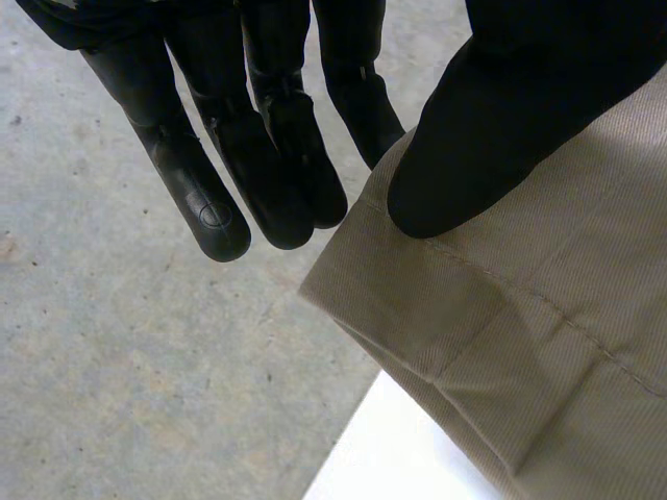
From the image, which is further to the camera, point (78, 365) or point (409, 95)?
point (409, 95)

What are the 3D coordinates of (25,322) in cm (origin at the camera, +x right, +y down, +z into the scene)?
(-32.0, 7.1, 41.9)

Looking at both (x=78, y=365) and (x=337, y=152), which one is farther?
(x=337, y=152)

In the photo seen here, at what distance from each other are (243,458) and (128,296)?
21.2 cm

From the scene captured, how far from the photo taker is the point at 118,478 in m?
0.411

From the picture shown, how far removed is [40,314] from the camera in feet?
1.386

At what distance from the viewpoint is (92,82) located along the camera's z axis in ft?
1.525

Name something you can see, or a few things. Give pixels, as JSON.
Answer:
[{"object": "shorts", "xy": [541, 314]}]

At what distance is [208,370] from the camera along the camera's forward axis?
1.440 ft

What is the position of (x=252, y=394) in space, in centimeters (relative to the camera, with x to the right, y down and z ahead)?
(-8.8, 15.3, 44.2)

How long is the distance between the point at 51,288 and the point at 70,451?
168 mm

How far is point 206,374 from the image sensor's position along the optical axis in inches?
17.24

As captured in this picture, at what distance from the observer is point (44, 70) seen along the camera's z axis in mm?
459

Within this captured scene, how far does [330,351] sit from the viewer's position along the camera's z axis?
461 mm

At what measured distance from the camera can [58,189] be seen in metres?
0.443

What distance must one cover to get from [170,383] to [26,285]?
0.181m

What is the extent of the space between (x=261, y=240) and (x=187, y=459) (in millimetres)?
245
